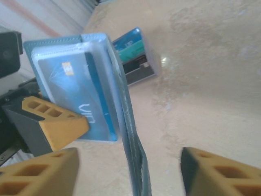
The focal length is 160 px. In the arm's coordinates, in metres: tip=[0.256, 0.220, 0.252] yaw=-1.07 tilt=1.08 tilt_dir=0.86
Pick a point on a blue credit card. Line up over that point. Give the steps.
Blue credit card: pixel (71, 96)
Spot straight below the gripper: (209, 175)
Offset right in the picture ≈ -0.058 m
Offset up in the picture ≈ 0.054 m
Picture right, in the arm's axes = (cos(yaw), sin(yaw)) = (cos(-1.07), sin(-1.07)) = (0.480, -0.877)
Picture up, in the arm's axes = (-sin(yaw), cos(yaw)) = (0.877, 0.480)
Move = offset right · picture right + offset up · picture up = -0.058 · (0.480, -0.877) + 0.054 · (0.877, 0.480) = (0.020, 0.077) m
Target = tip + move = (0.256, 0.220) + (0.020, 0.077) = (0.276, 0.297) m
Distance to move = √(0.020² + 0.077²) = 0.080 m
Already lined up (within 0.02 m)? 0.080 ≥ 0.02, so no
